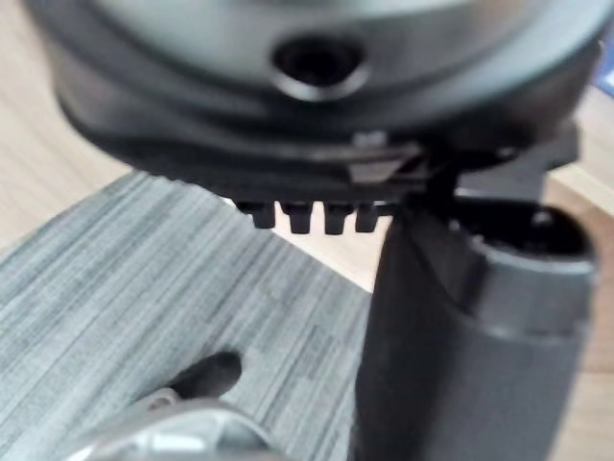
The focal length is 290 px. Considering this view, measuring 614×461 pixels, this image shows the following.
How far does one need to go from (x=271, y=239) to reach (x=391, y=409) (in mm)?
544

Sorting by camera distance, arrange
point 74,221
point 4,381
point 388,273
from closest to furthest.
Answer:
1. point 388,273
2. point 4,381
3. point 74,221

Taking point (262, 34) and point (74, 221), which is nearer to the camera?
point (262, 34)

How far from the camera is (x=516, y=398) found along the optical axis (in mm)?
46

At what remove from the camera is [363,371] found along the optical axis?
7.0 cm

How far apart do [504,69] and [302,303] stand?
533 millimetres

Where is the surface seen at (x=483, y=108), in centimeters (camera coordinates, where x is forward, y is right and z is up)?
(4.4, 2.5, 2.2)

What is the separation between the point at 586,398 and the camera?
40.9 cm

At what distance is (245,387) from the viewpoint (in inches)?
19.32

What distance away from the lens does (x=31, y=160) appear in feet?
1.28

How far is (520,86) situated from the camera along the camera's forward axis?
51 mm

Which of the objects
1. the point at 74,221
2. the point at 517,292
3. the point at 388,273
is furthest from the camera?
the point at 74,221

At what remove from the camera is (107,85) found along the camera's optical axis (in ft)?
0.17

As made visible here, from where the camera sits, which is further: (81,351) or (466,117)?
(81,351)

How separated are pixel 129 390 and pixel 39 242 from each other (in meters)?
0.30

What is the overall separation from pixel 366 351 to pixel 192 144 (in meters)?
0.06

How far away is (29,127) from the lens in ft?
1.18

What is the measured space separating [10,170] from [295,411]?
0.55 meters

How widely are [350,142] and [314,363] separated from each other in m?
0.53

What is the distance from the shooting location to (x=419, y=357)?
0.170ft

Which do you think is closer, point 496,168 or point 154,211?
point 496,168

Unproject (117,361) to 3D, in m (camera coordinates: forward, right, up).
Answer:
(0.462, -0.326, -0.181)

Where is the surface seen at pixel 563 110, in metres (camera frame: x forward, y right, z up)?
(0.062, 0.053, 0.030)
